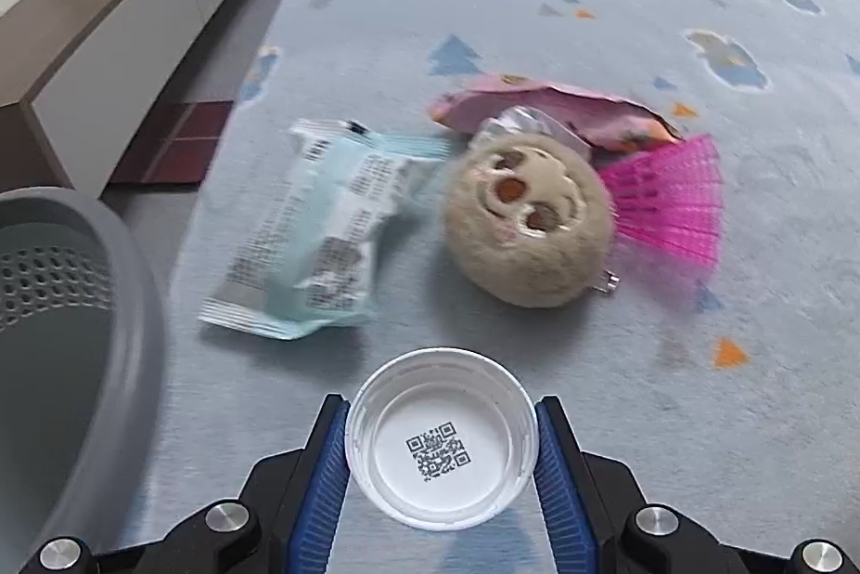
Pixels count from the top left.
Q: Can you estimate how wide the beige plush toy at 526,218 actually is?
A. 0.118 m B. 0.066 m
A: B
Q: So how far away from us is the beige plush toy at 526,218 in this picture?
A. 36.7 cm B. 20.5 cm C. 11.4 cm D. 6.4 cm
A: B
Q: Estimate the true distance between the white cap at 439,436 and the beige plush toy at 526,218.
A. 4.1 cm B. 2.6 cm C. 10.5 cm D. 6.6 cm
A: C
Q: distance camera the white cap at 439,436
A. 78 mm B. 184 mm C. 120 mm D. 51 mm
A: C
